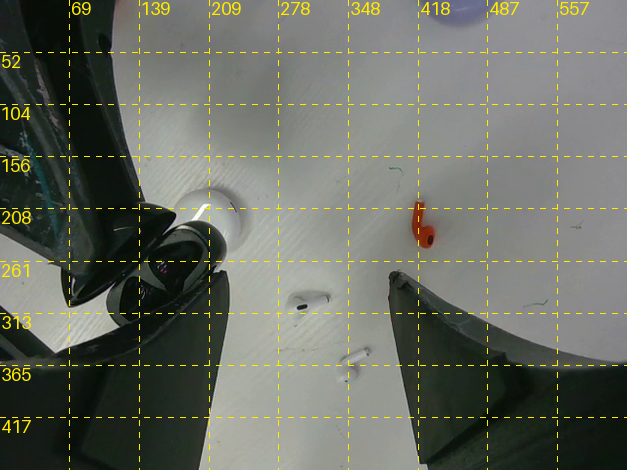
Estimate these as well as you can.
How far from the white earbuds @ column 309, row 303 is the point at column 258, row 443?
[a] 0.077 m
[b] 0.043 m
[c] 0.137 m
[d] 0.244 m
c
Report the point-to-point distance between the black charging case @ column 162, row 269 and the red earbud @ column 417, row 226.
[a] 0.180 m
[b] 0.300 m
a
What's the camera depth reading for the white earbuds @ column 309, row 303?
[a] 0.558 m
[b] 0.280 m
b
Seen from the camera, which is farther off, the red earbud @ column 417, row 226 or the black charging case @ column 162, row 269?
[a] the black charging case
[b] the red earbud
b
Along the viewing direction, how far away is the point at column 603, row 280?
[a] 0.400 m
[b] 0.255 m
b
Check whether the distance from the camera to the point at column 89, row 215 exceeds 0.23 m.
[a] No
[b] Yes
a
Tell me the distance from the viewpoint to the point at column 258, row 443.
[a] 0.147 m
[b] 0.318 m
b
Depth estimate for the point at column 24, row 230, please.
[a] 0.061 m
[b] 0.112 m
b
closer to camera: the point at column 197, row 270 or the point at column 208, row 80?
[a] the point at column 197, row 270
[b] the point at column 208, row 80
a
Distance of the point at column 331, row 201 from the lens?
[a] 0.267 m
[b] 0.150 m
a
